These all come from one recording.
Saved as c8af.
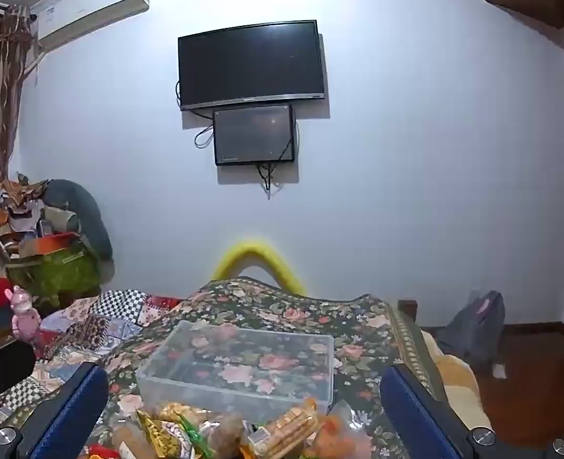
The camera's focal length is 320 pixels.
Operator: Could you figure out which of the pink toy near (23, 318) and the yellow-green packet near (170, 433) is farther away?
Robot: The pink toy.
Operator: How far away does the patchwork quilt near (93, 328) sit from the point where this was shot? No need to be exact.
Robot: 1.0 m.
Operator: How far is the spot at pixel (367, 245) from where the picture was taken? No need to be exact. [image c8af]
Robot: 1.6 m.
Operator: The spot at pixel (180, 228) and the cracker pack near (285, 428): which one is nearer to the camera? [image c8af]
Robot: The cracker pack near (285, 428).
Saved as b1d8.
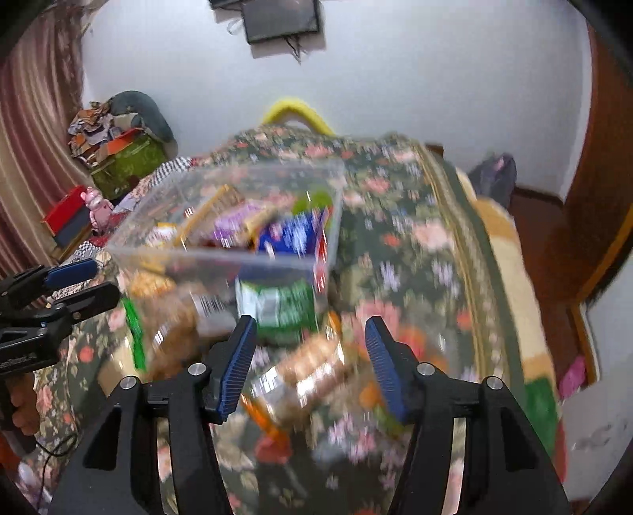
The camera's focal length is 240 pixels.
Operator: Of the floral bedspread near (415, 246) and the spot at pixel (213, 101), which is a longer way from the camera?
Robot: The spot at pixel (213, 101).
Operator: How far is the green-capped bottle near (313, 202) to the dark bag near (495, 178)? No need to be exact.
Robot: 1.3 m.
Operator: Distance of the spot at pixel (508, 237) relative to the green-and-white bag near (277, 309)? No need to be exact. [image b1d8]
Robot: 0.3 m.
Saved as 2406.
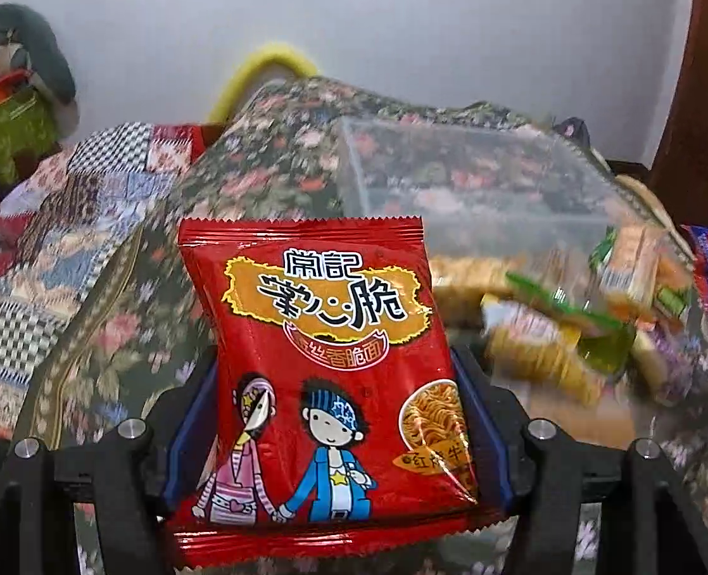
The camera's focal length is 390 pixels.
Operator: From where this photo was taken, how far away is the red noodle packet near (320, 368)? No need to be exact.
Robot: 0.1 m.
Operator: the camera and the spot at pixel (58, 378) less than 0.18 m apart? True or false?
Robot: False.
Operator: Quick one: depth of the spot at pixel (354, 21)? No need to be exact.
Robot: 1.2 m.
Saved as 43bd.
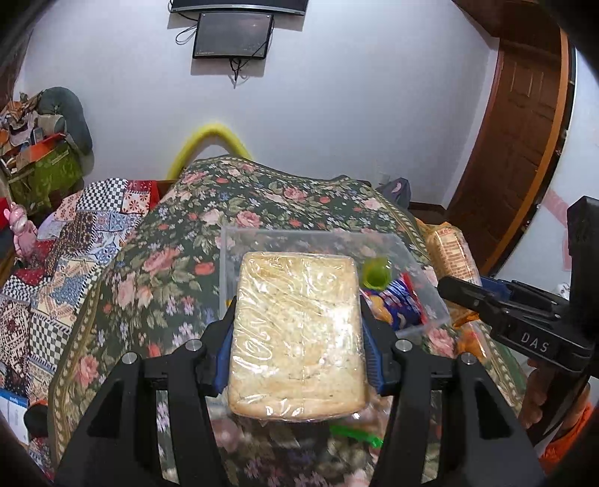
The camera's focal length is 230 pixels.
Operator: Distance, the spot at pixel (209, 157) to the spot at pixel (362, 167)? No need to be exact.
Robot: 1.1 m.
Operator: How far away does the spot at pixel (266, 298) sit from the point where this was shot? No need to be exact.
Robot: 0.1 m.
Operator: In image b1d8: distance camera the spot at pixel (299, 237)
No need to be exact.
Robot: 0.2 m.
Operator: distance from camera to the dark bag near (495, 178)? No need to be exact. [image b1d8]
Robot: 1.0 m.
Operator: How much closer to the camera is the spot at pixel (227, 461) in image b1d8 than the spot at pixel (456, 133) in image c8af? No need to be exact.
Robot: 1.3 m.
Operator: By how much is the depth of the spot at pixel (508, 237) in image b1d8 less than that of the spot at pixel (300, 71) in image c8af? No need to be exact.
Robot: 1.2 m.
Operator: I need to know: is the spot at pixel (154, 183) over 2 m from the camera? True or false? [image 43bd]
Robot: False.
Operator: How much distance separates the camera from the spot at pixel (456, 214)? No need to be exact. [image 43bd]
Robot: 1.8 m.
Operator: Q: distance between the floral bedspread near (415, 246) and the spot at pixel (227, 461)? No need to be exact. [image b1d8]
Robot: 0.3 m.
